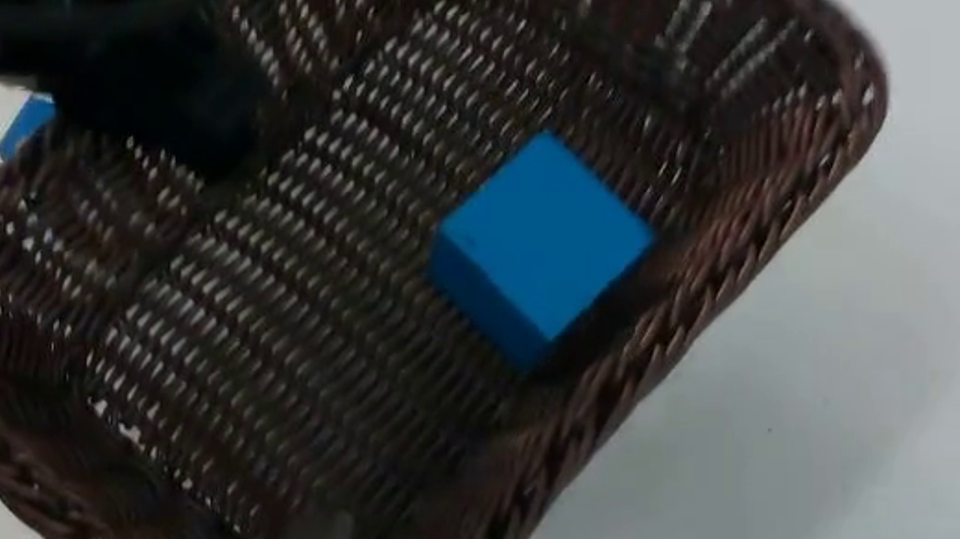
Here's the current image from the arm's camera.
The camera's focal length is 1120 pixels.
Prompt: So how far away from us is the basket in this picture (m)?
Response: 0.426 m

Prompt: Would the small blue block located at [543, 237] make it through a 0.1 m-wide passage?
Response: Yep

